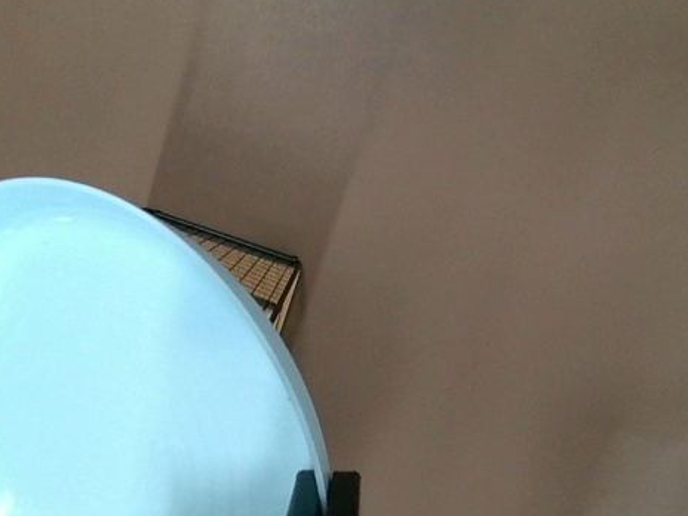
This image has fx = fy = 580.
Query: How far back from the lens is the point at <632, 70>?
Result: It's 51.2 centimeters away.
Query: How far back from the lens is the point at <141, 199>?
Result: It's 55.7 centimeters away.
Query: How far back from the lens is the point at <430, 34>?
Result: It's 51.2 centimeters away.
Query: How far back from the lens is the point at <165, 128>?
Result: It's 54.0 centimeters away.
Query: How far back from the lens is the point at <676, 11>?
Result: It's 49.9 centimeters away.
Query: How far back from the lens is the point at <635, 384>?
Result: It's 58.3 centimeters away.
